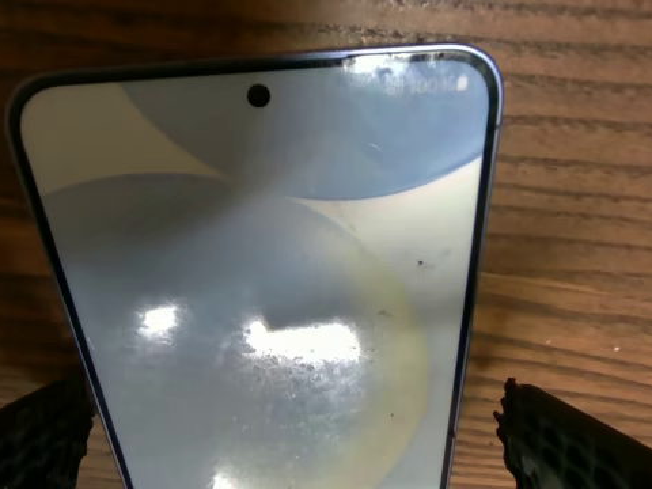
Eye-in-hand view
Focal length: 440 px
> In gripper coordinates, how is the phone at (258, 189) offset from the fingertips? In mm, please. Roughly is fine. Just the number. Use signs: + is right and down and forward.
-6, -47, 2
